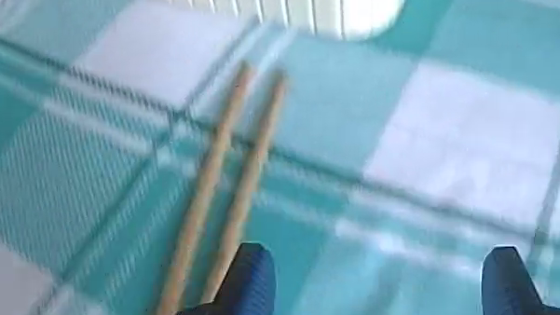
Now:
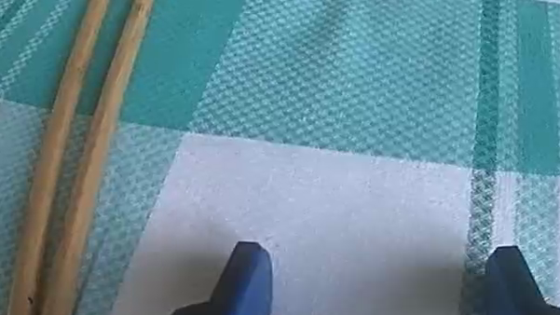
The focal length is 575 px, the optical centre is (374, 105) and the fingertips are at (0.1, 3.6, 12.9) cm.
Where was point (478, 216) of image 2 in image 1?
out of view
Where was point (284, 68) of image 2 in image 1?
out of view
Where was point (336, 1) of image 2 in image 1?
[389, 280]
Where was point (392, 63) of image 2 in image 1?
out of view
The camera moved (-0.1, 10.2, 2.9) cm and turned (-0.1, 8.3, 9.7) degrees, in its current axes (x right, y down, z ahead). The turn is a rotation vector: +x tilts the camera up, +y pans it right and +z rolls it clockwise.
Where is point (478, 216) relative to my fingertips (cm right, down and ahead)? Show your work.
In image 1: out of view, so can't triangulate
Depth by eye ≈ 13.5 cm
Right of the camera = (x - centre x) · depth / focal length = (478 - 374) · 13.5 / 575 = 2.4 cm
Down from the camera = (y - centre y) · depth / focal length = (216 - 105) · 13.5 / 575 = 2.6 cm
From the fingertips = (right, down, depth) - fingertips = (2.4, 2.6, 13.5) - (0.1, 3.6, 12.9) = (2.3, -1.0, 0.6) cm
Between the fingers? maybe
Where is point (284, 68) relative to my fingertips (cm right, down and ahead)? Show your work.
In image 1: out of view, so can't triangulate
Depth by eye ≈ 16.5 cm
Right of the camera = (x - centre x) · depth / focal length = (284 - 374) · 16.5 / 575 = -2.6 cm
Down from the camera = (y - centre y) · depth / focal length = (68 - 105) · 16.5 / 575 = -1.1 cm
From the fingertips = (right, down, depth) - fingertips = (-2.6, -1.1, 16.5) - (0.1, 3.6, 12.9) = (-2.7, -4.7, 3.6) cm
Between the fingers? no
